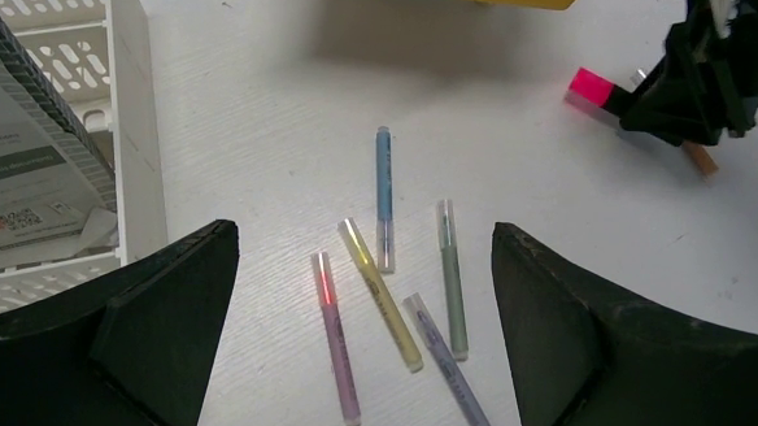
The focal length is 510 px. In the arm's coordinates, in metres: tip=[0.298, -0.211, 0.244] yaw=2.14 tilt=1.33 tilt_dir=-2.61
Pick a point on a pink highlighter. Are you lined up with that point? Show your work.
Pink highlighter: at (329, 300)
Going straight down, the gripper lands at: (332, 337)
Gap right in the picture: about -0.004 m
Gap up in the picture: about 0.026 m
Picture right, in the arm's axes = (cos(yaw), sin(yaw)) = (cos(2.14), sin(2.14)) = (-0.539, 0.842)
Picture up, in the arm's axes = (-sin(yaw), cos(yaw)) = (-0.842, -0.539)
Move = gap right * picture right + gap up * picture up = -0.004 * (-0.539, 0.842) + 0.026 * (-0.842, -0.539) = (-0.020, -0.017) m
New position = tip + move = (0.298, -0.211) + (-0.020, -0.017) = (0.278, -0.228) m
Distance to move = sqrt((-0.020)^2 + (-0.017)^2) = 0.026 m
Lined up (within 0.02 m)? 0.026 >= 0.02, so no
